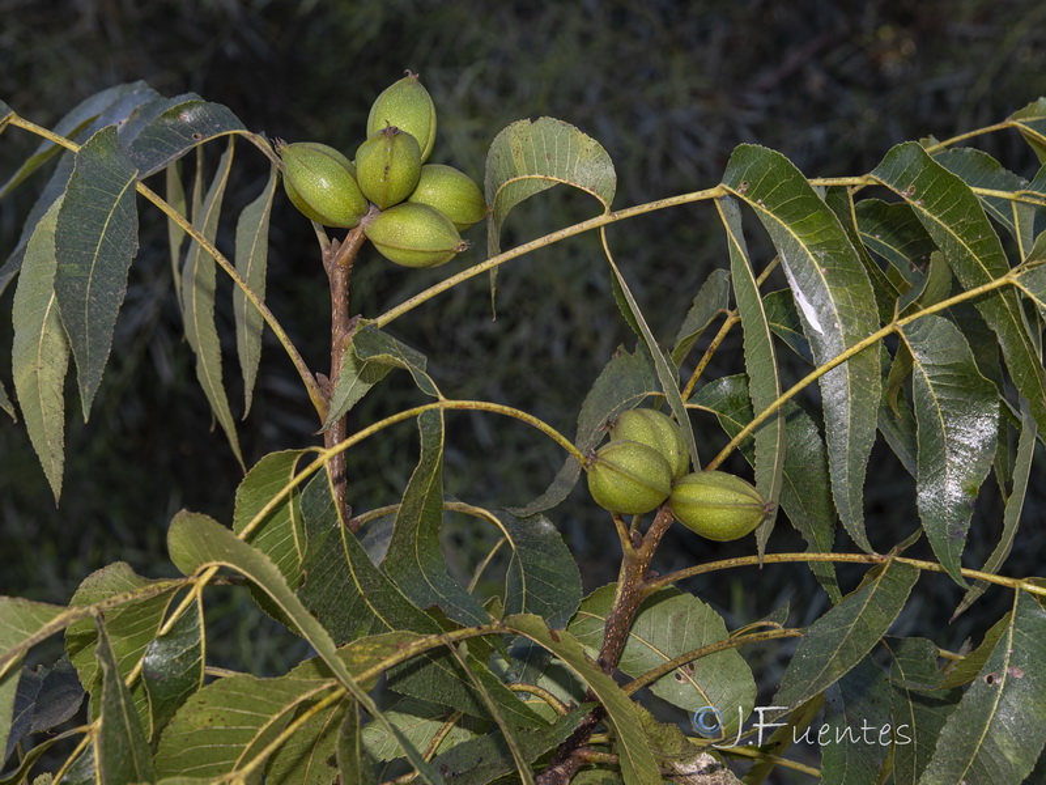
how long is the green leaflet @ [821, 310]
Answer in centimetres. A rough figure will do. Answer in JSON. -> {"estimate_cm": 15}
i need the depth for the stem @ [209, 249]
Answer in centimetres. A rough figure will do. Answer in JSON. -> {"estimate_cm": 68}
